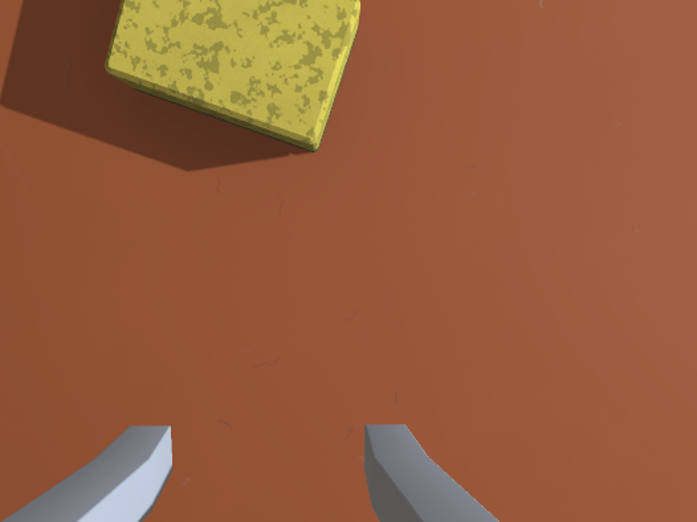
Seen from the wrist camera, the sponge sits off the gripper axis vertically, at 11.6 cm up.
Seen from the camera, the spot at (207, 282) lies at a depth of 29.5 cm.
The fingertips will meet the spot at (463, 270) after a gripper-frame move of 8.0 cm to the right, 2.7 cm up and 14.6 cm forward.
Going by the hand-eye camera, the hand must shift toward the spot at (207, 282) up.
Compared with the fingertips, the sponge sits off to the side by 1.7 cm to the left.
The distance from the fingertips to the spot at (596, 406) is 20.7 cm.
The lateral shift required before the jaws line up with the spot at (207, 282) is 3.7 cm to the left.
